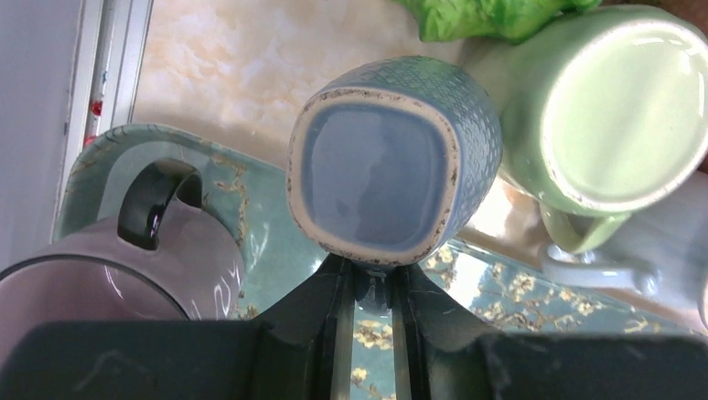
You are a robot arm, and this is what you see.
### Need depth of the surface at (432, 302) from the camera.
8.9 cm

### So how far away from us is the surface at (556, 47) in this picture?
14.2 cm

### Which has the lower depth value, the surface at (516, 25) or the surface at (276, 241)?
The surface at (516, 25)

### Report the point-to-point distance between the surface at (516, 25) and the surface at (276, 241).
16.9 cm

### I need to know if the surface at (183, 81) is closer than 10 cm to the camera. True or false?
False

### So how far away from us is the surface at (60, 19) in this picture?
23.2 cm

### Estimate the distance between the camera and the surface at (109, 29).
24.2 cm

